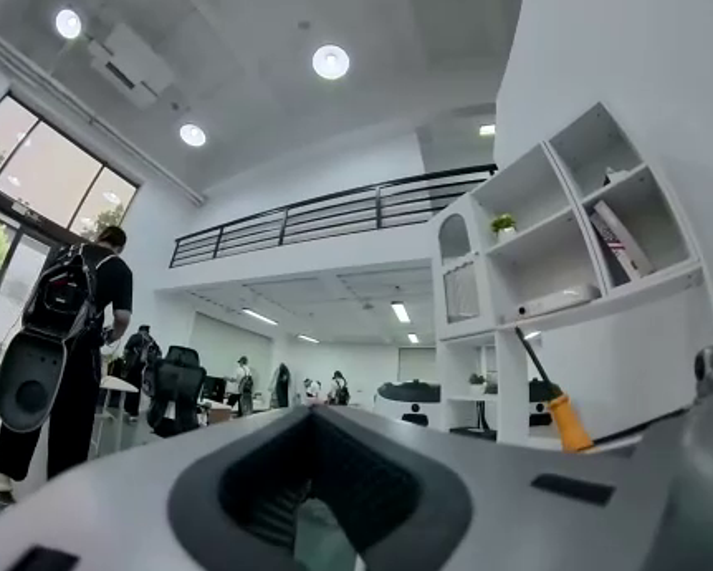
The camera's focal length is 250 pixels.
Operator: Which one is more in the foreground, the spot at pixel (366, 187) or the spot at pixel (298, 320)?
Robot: The spot at pixel (366, 187)
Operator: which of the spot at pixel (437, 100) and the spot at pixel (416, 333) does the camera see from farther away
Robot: The spot at pixel (416, 333)
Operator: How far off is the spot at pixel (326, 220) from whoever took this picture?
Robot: 3.55 m
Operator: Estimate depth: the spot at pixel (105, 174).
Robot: 3.08 m
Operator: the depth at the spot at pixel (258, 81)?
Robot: 3.30 m
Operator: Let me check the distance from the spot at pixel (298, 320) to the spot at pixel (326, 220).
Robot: 2.65 m
